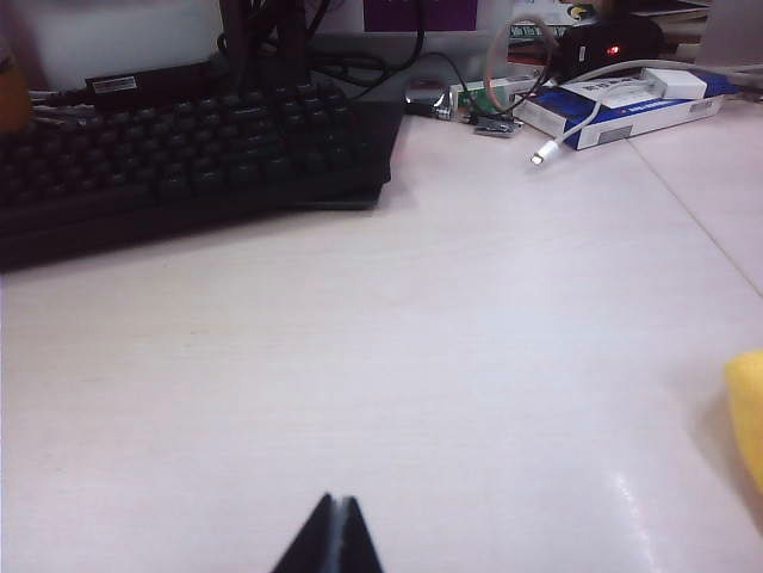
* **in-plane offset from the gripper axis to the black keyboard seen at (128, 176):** left 17.4 cm, down 3.4 cm
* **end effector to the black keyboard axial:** 29.7 cm
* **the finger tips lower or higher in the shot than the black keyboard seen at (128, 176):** lower
